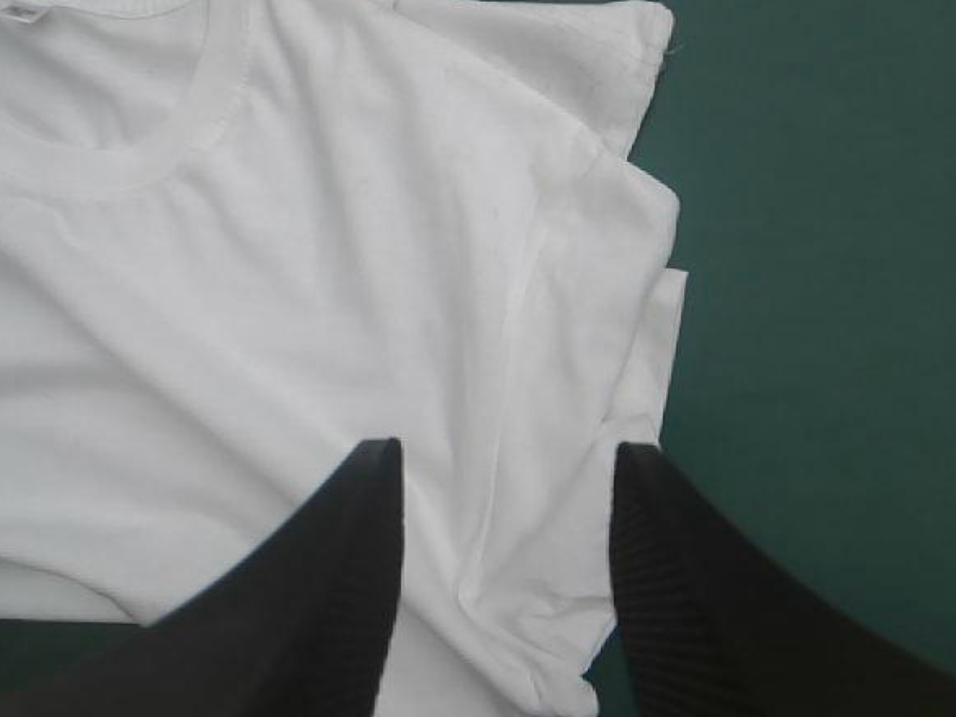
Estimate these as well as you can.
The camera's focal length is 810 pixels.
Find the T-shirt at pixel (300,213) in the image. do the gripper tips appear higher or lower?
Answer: Lower.
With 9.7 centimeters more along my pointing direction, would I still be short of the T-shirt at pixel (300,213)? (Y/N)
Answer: Y.
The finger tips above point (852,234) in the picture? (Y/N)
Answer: N.
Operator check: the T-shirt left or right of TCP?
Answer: Left.
